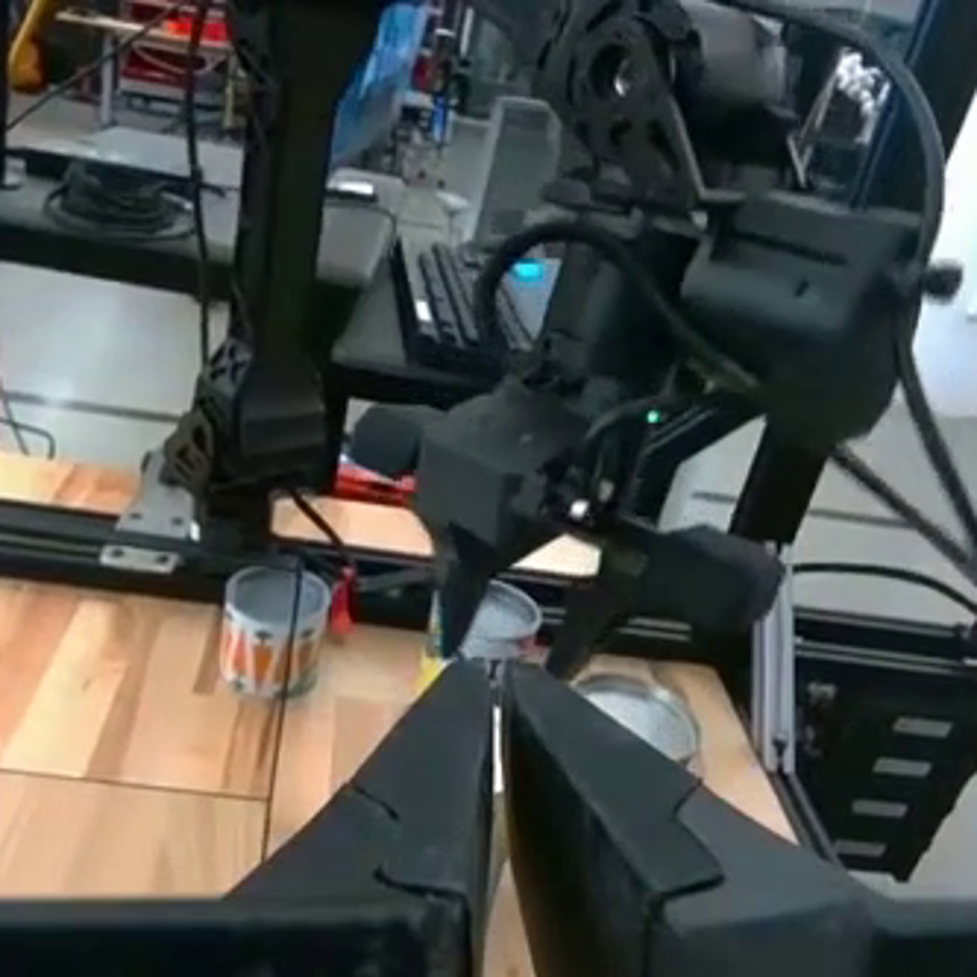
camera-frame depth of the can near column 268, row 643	56.5 centimetres.
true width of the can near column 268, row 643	5.8 centimetres.
